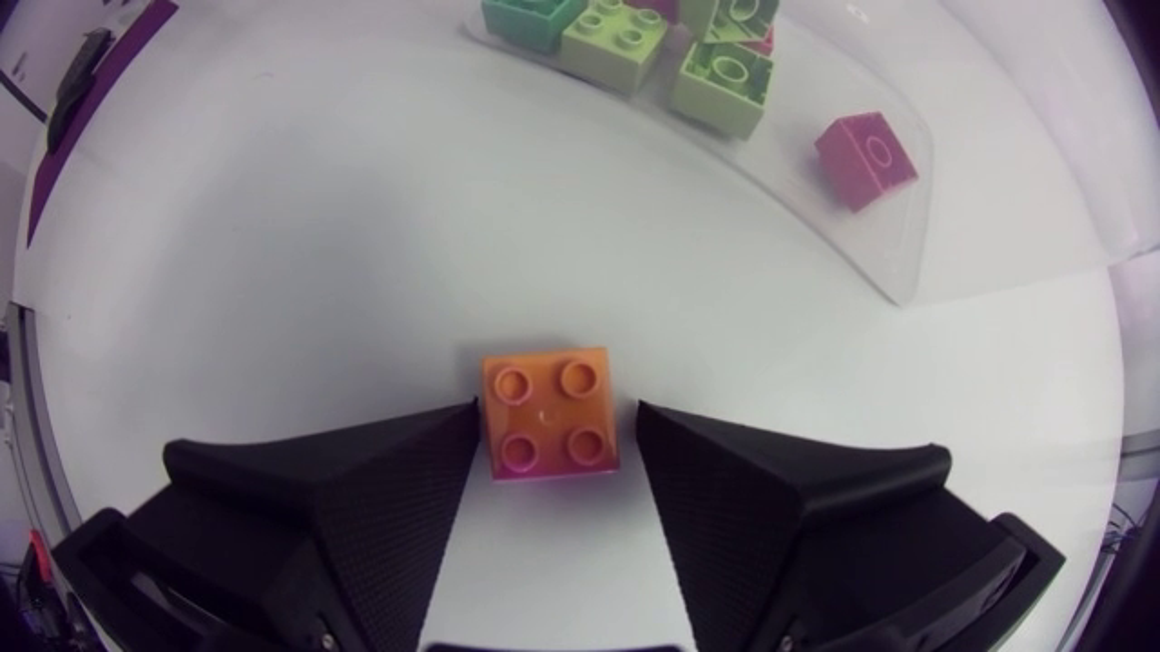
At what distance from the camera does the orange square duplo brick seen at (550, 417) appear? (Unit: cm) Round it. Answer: 10 cm
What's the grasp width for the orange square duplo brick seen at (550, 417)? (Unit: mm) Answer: 32 mm
